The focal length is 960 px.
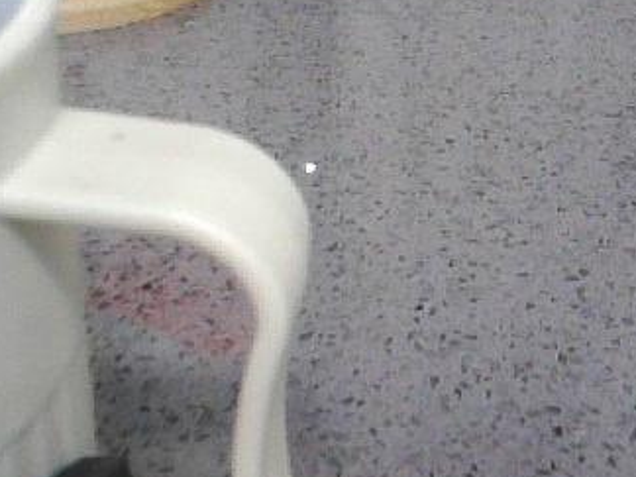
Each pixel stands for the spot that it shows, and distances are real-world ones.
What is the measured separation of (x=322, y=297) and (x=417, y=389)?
36mm

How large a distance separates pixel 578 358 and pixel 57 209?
0.14 m

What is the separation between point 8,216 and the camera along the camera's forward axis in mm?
97

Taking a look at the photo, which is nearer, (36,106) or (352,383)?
(36,106)

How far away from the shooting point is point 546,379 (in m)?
0.20

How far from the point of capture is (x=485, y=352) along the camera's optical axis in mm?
204

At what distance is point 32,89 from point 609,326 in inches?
5.91

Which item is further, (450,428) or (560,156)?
(560,156)

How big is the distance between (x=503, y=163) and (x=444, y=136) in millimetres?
21

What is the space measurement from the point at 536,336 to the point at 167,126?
126mm

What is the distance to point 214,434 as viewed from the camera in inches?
7.18

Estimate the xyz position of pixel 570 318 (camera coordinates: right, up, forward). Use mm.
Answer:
(57, -18, 214)

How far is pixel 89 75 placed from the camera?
0.30 m

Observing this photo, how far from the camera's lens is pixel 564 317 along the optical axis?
8.45 inches

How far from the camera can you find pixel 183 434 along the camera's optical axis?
0.18 metres

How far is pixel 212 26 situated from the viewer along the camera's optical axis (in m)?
0.34

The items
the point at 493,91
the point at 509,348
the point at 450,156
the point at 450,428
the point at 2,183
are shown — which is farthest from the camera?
the point at 493,91

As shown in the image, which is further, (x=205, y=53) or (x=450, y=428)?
(x=205, y=53)

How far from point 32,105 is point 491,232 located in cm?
16.1

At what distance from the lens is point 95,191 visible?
0.305 ft

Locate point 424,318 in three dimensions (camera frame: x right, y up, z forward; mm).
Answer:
(24, -18, 213)

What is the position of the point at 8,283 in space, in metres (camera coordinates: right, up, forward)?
(-0.031, -0.005, 0.101)

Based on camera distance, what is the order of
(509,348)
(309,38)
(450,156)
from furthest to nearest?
1. (309,38)
2. (450,156)
3. (509,348)
